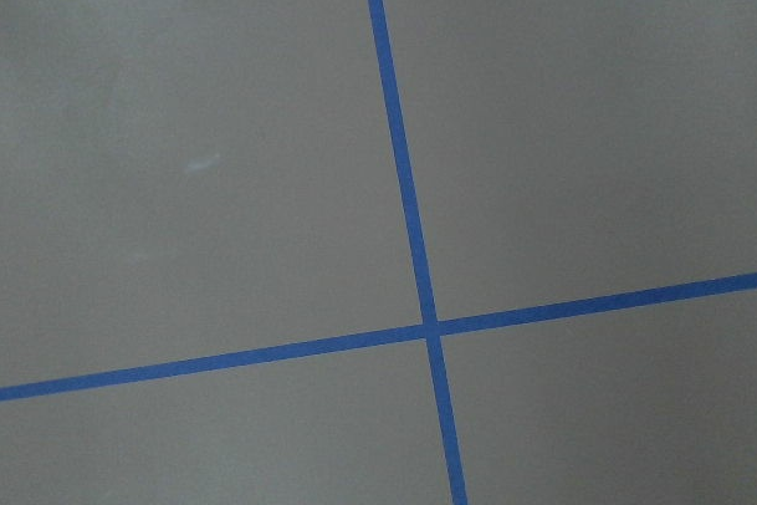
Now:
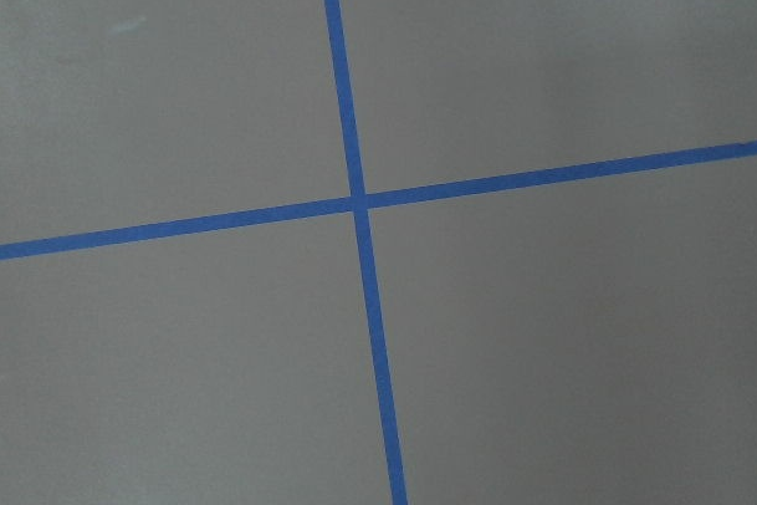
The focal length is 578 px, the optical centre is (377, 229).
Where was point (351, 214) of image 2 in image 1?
[423, 341]
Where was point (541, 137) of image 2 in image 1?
[618, 259]
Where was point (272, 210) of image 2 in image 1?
[346, 339]
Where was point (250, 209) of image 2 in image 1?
[325, 338]
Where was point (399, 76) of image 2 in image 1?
[467, 202]
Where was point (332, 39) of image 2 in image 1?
[399, 167]
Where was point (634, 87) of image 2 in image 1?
[719, 204]
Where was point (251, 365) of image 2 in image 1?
[331, 489]
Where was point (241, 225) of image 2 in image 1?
[317, 354]
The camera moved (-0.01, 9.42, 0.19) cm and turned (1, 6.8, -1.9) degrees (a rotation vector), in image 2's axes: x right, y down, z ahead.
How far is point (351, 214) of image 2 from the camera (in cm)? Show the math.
Match in image 1: (423, 341)
Lens distortion: small
Corrected for the turn = (423, 341) rotated by (-1, -6.8, 1.9) degrees = (350, 352)
Shift in y = 352 - 214 = 138 px
Pixels from centre = 352 - 229 = 123 px
Depth = (focal length × move down - pixels from centre × move ahead) / shift = (578 × 9.42 - 123 × 0.19) / 138 = (5444.76 - 23.37) / 138 = 5421.39 / 138 = 39.3 cm
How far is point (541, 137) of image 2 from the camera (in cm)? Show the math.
Match in image 1: (618, 259)
Lens distortion: small
Corrected for the turn = (618, 259) rotated by (-1, -6.8, 1.9) degrees = (540, 274)
Shift in y = 274 - 137 = 137 px
Pixels from centre = 274 - 229 = 45 px
Depth = (focal length × move down - pixels from centre × move ahead) / shift = (578 × 9.42 - 45 × 0.19) / 137 = (5444.76 - 8.55) / 137 = 5436.21 / 137 = 39.7 cm
